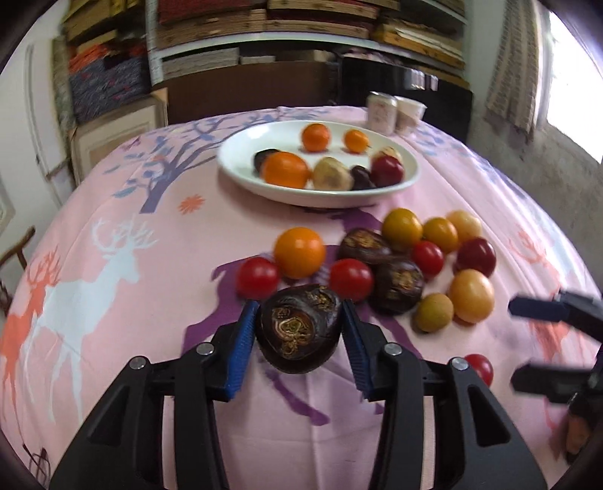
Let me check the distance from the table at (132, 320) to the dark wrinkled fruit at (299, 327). about 13.1 cm
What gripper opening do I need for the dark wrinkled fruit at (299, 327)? about 4.1 cm
